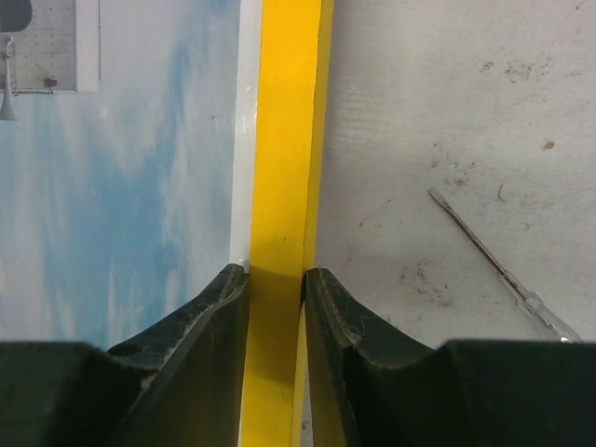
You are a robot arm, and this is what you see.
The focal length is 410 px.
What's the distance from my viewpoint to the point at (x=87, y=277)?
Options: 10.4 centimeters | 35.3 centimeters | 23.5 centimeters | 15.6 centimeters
23.5 centimeters
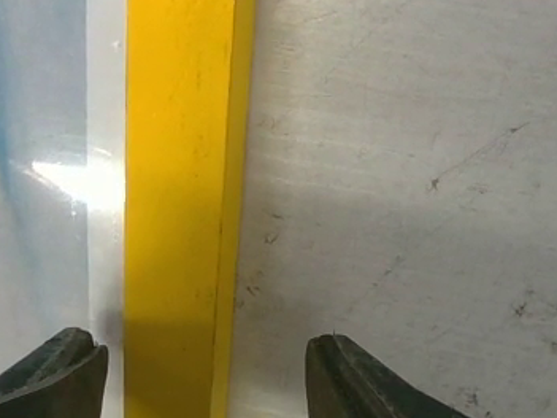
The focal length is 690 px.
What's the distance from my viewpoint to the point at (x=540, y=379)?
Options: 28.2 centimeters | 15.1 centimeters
15.1 centimeters
